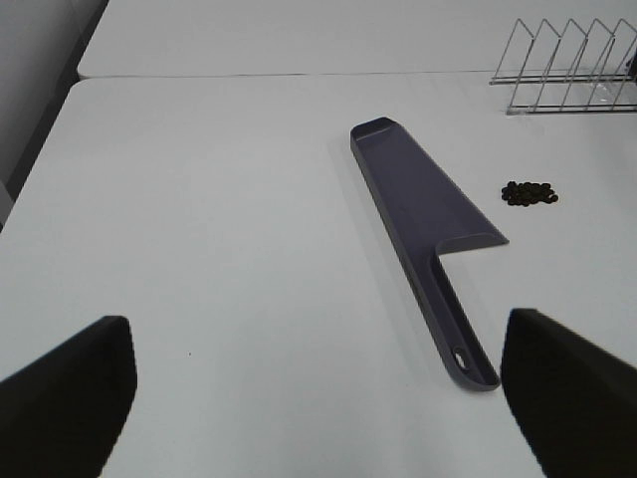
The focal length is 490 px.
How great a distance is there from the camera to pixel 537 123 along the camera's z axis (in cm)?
57.6

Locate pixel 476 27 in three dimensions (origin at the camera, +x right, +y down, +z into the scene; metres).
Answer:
(0.231, -0.275, 0.717)

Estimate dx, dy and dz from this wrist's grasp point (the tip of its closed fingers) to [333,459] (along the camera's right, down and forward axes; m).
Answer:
(0.012, 0.130, 0.211)

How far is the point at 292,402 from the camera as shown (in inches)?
14.09

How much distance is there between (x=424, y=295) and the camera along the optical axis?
0.413 meters

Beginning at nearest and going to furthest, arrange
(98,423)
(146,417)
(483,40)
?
(98,423)
(146,417)
(483,40)

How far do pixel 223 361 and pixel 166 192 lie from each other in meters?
0.192

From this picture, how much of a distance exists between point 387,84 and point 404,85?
0.070 feet

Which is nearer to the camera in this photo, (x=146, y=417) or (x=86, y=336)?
(x=86, y=336)

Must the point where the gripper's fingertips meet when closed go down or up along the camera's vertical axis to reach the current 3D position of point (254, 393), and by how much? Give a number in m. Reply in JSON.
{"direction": "down", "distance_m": 0.098}

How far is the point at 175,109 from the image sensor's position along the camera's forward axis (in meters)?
0.574

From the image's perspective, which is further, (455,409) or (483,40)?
(483,40)

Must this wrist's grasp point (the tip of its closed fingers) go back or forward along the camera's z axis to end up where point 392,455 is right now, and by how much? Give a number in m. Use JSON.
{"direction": "forward", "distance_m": 0.215}

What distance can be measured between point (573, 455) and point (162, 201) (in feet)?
1.445

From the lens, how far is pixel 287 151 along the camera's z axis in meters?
0.534

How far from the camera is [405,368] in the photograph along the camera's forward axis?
381 millimetres

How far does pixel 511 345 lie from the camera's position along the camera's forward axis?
4.59 inches

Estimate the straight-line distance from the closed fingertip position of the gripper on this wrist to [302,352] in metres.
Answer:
0.276

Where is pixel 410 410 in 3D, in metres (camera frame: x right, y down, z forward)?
(0.068, 0.141, 0.360)

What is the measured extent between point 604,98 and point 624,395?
2.093 feet

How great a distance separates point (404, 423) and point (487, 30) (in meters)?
0.579

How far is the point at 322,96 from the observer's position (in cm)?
60.1

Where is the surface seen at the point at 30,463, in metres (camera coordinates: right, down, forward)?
(-0.044, 0.038, 0.077)

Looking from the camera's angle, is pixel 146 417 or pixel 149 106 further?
pixel 149 106

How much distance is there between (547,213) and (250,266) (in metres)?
0.296

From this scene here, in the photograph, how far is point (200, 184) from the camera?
49.8cm

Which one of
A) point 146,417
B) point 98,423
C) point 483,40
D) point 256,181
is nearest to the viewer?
point 98,423
